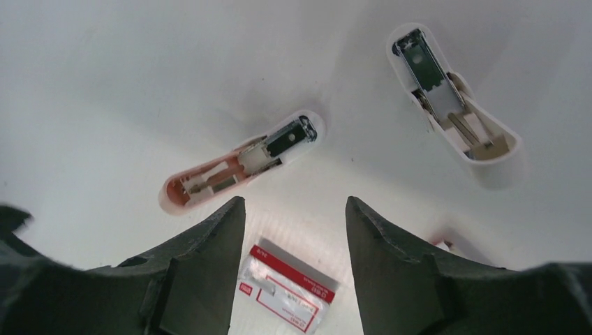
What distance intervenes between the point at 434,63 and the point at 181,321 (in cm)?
16.8

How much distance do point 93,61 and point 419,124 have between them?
0.273 m

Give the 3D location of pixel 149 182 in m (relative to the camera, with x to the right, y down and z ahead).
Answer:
(-0.127, 0.013, 0.256)

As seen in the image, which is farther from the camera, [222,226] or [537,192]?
[537,192]

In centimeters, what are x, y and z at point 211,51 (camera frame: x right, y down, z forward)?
(-6.5, -8.7, 22.4)

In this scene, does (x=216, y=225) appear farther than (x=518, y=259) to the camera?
No

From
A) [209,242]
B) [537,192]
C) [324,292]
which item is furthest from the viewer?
[324,292]

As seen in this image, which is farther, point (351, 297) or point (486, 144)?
point (351, 297)

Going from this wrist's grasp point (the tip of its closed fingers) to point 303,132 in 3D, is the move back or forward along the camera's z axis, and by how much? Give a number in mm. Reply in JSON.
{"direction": "forward", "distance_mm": 47}

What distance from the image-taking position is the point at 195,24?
0.741 ft

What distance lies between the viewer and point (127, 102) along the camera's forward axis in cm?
25.4

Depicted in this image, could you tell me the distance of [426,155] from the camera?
0.610ft

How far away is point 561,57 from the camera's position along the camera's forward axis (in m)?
0.160

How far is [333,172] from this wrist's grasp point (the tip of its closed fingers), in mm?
63

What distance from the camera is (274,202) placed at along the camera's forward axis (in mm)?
222

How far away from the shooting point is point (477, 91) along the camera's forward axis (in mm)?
174

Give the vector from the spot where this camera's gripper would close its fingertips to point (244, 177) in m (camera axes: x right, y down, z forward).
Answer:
(-0.034, -0.011, 0.049)

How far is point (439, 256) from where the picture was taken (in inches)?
3.03

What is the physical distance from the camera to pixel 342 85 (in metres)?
0.197

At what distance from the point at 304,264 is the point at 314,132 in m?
0.096

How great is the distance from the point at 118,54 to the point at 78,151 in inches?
3.94

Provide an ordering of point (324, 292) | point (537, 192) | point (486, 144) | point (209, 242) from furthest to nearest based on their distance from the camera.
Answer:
point (324, 292) → point (537, 192) → point (486, 144) → point (209, 242)

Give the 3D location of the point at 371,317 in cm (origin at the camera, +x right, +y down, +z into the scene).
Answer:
(2.4, 5.0, 9.9)

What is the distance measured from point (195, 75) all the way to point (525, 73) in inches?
8.52

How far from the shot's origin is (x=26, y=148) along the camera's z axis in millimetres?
299

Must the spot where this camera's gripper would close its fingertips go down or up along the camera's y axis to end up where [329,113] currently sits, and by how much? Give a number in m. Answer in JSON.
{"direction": "up", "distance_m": 0.054}
